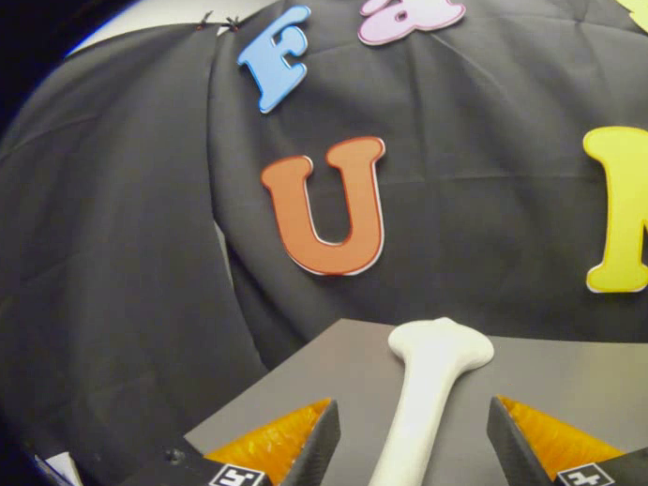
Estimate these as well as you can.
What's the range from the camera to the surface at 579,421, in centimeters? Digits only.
11.6
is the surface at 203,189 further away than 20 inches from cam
Yes
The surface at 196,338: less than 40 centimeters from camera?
No
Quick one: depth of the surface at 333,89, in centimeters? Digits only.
52.1
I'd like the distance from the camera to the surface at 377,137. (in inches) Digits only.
19.6
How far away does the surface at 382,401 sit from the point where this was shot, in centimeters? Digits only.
20.9
